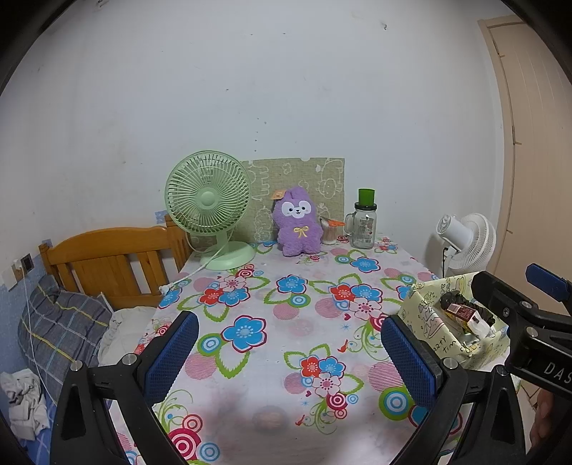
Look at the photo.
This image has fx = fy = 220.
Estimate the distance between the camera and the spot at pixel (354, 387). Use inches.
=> 10.2
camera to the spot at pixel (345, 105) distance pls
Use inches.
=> 24.8
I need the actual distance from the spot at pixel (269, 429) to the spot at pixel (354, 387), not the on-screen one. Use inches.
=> 5.2
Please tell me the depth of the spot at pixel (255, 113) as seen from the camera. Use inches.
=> 24.0
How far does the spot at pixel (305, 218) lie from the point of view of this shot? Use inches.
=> 25.8
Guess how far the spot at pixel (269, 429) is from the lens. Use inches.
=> 8.2
